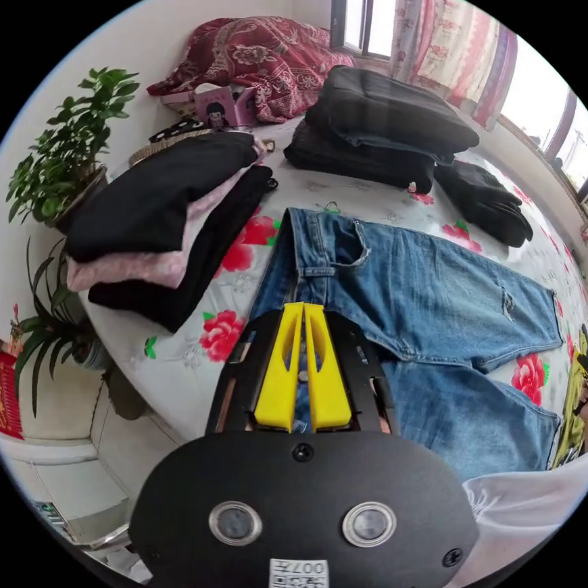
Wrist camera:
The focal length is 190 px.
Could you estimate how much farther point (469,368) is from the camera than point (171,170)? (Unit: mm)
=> 28
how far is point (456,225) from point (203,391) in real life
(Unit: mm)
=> 661
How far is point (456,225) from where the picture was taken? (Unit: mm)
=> 374
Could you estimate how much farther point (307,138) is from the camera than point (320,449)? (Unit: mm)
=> 345
